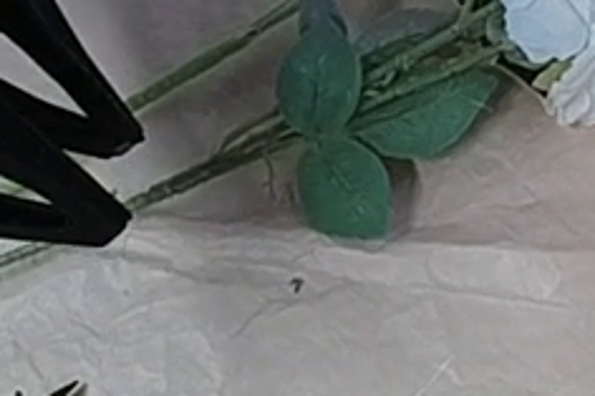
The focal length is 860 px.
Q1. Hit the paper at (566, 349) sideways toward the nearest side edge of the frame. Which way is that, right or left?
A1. right

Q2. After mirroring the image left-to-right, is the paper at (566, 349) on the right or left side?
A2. left

